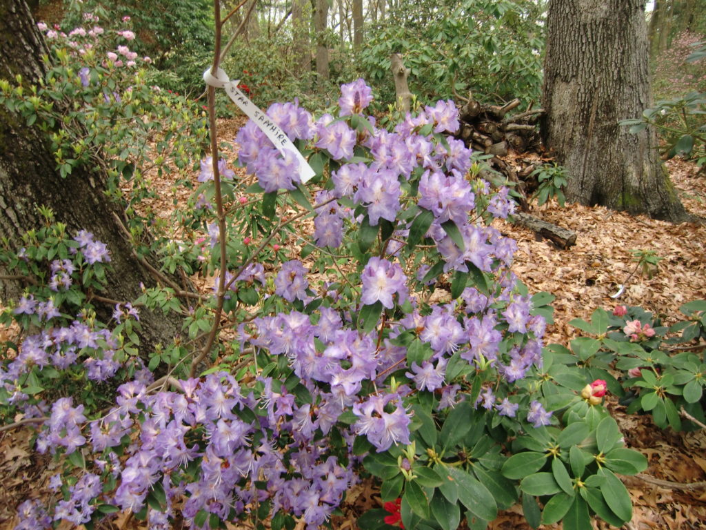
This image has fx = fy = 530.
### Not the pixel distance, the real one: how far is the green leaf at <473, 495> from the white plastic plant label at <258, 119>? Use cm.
Roughly 52.9 cm in a straight line.

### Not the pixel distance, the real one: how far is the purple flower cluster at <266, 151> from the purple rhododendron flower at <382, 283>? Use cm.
Roughly 20.0 cm in a straight line.

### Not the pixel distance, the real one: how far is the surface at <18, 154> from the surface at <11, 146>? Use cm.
Roughly 1.7 cm in a straight line.

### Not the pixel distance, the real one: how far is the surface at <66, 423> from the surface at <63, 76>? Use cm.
Roughly 61.1 cm in a straight line.

